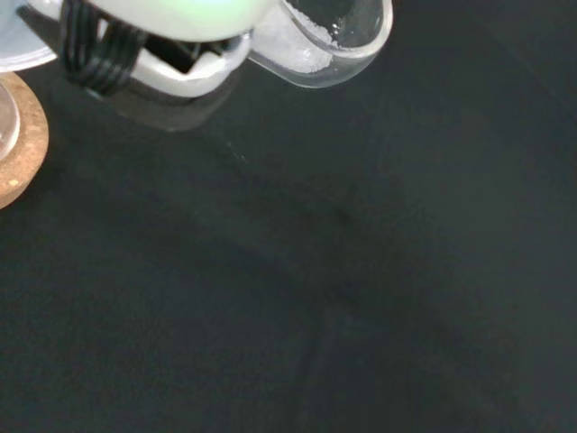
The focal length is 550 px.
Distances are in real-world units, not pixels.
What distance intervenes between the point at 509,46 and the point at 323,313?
0.47 metres

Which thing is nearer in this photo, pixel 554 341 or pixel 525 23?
pixel 554 341

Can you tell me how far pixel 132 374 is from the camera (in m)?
0.30

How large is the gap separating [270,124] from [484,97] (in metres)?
0.30

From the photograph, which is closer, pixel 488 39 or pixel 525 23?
pixel 488 39

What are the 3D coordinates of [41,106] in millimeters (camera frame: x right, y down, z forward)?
(-129, -57, 286)

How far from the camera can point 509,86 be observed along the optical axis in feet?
2.12

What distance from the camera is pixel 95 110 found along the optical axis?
333mm

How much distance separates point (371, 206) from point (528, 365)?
0.22 metres

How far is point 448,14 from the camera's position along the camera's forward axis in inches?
24.02

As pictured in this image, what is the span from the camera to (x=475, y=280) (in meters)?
0.50

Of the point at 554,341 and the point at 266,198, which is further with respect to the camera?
the point at 554,341

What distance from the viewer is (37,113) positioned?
11.16 inches

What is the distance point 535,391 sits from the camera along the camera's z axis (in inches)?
20.05

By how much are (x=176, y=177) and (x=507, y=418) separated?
1.140 ft

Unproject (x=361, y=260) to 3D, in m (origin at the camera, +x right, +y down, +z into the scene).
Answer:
(0.054, 0.033, 0.428)

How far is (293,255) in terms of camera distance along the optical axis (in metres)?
0.39

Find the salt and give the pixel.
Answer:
(293, 50)
